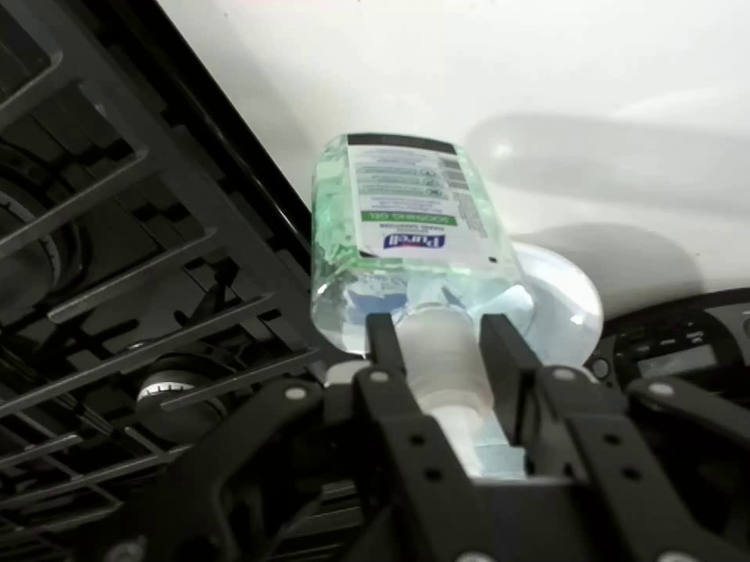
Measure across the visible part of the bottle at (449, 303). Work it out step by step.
Real size ≈ 7.1 cm
Endpoints: (312, 302), (533, 304)
Apparent size = sqrt((533 - 312)^2 + (304 - 302)^2) = 221 px
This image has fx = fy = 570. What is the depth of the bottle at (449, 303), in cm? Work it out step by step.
Distance from the camera = focal length * real size / apparent size = 570 * 7.1 / 221 = 18.3 cm
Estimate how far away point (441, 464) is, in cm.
9.1
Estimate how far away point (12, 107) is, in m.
0.258
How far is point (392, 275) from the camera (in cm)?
17.4
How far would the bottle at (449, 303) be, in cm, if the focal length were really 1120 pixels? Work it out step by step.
Distance from the camera = focal length * real size / apparent size = 1120 * 7.1 / 221 = 36.0 cm
